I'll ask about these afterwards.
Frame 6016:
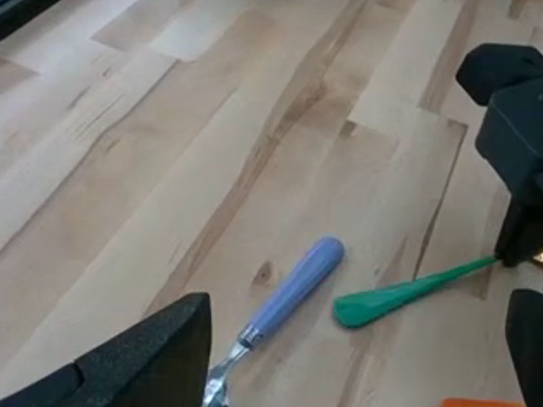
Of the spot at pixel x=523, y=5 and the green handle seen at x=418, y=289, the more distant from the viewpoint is the spot at pixel x=523, y=5.
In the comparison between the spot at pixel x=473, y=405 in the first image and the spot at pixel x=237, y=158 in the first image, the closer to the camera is the spot at pixel x=473, y=405 in the first image.
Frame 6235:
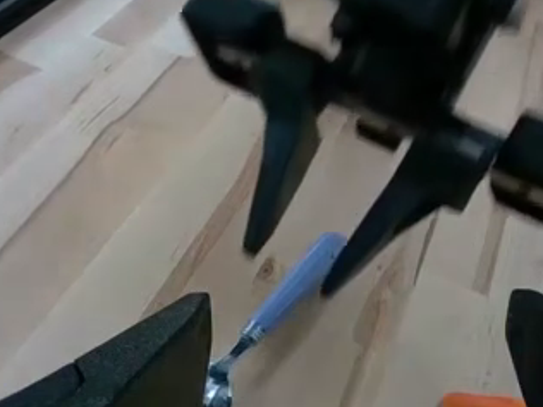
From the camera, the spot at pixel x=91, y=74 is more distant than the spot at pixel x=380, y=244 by 21.0 cm.
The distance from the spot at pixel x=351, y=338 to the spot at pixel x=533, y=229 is 15.5 cm.
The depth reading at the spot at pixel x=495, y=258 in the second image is 34.5 cm.
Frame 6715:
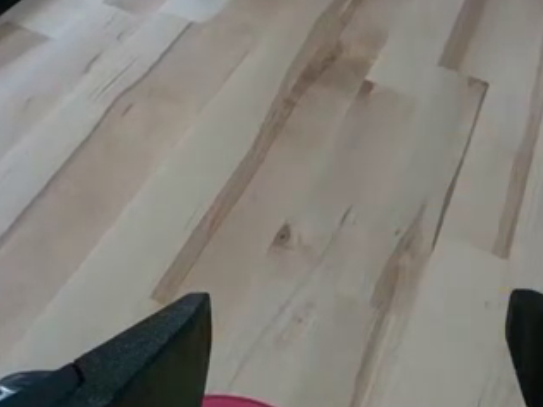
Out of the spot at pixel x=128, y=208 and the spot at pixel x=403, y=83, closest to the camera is the spot at pixel x=128, y=208.
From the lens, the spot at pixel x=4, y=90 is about 39.1 cm away.
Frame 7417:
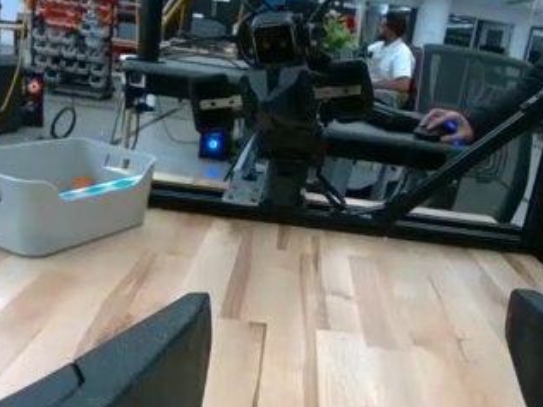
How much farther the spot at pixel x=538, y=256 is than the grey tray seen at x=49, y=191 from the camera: 18.4 cm.
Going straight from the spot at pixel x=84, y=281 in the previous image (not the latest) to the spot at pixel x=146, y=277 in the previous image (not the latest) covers 3.2 cm.
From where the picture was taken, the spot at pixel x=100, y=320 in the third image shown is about 29.1 cm away.
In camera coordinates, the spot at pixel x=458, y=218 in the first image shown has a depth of 36.8 cm.
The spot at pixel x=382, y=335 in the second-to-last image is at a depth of 29.0 cm.
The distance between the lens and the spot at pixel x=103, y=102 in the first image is 41.7 cm.
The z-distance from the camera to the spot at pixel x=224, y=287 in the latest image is 55.7 cm.
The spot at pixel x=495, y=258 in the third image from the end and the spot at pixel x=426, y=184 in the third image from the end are 15.6 cm apart.
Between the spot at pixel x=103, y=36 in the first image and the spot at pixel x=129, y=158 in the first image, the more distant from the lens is the spot at pixel x=103, y=36 in the first image.
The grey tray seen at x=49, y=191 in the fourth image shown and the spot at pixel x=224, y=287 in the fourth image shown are 19.8 cm apart.
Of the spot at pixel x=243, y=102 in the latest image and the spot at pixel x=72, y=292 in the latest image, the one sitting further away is the spot at pixel x=243, y=102 in the latest image.
